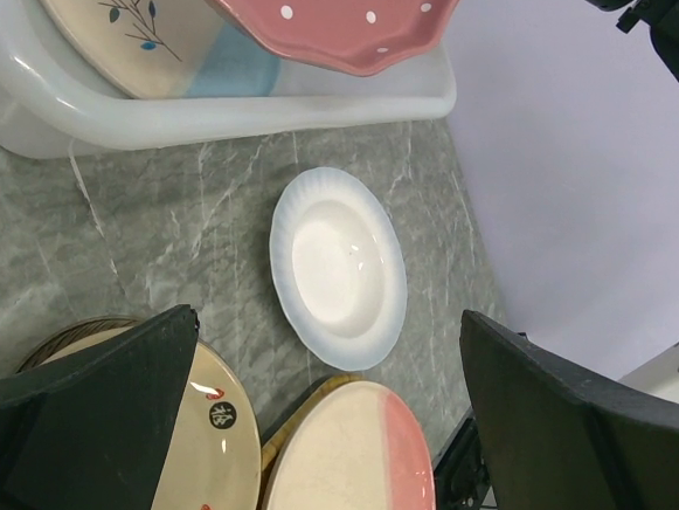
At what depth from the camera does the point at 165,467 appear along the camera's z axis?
260 millimetres

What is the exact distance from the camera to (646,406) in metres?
0.071

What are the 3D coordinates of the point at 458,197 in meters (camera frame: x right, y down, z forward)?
(0.188, -0.091, 0.721)

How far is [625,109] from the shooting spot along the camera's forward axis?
64.0 cm

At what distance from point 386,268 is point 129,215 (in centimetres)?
25.0

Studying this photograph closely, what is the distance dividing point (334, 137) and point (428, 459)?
13.40 inches

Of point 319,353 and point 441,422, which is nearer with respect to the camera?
point 319,353

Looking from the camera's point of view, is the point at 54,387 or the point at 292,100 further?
the point at 292,100

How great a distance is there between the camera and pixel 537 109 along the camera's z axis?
70.5cm

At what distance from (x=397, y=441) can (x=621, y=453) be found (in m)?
0.378

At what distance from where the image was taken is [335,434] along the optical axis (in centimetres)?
35.4

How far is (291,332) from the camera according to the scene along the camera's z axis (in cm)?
38.9

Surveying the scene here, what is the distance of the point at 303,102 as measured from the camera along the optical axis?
261 millimetres

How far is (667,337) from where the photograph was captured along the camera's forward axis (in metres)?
0.693

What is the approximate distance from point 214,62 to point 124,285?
0.630 feet

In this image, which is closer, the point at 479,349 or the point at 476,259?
the point at 479,349

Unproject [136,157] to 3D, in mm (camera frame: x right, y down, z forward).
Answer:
(-138, -66, 313)

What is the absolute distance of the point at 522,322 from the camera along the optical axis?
2.682 ft

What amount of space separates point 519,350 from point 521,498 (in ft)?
0.102

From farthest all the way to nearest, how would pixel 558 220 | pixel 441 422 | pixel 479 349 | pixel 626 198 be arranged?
pixel 558 220 > pixel 626 198 > pixel 441 422 > pixel 479 349

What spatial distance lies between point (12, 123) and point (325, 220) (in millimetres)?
253

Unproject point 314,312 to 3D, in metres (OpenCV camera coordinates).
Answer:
(-0.021, 0.050, 0.398)

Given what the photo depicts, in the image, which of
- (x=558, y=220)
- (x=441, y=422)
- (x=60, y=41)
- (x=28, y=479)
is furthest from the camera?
(x=558, y=220)
